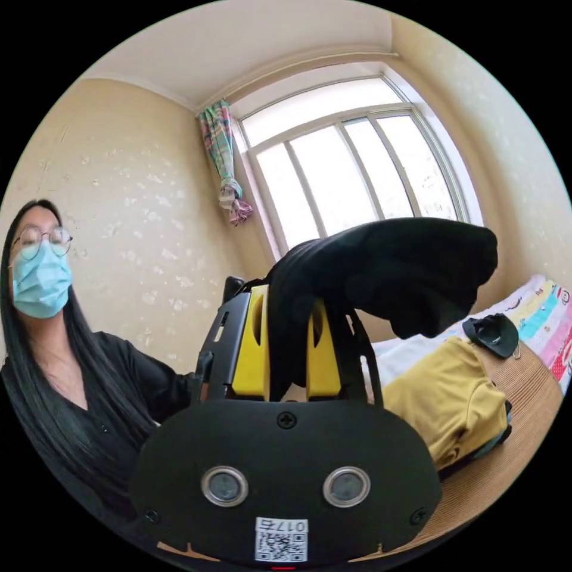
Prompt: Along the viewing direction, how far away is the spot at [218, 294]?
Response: I'd say 1.269 m.

